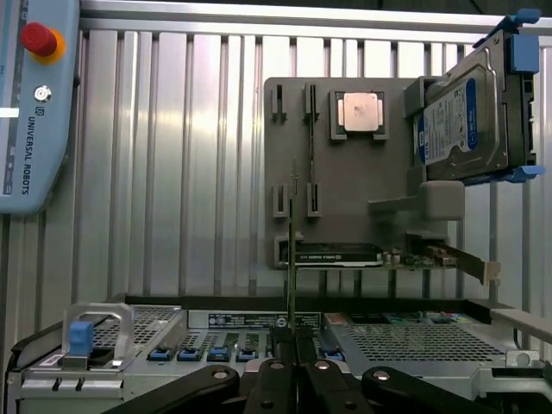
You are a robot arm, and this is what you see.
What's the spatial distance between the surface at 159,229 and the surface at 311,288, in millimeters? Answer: 183 mm
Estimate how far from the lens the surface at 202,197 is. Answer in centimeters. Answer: 38.4 cm
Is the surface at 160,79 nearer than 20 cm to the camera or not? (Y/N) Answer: N
